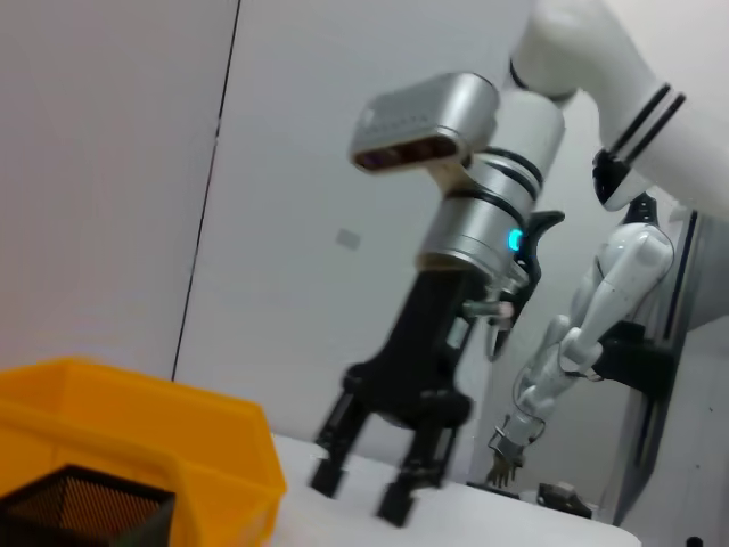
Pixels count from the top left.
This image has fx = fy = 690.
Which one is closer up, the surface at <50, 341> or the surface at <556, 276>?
the surface at <50, 341>
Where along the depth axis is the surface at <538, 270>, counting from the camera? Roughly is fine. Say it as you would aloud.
two thousand two hundred sixty millimetres
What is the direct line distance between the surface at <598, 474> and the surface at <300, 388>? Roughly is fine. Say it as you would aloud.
one thousand eight hundred eighty-nine millimetres
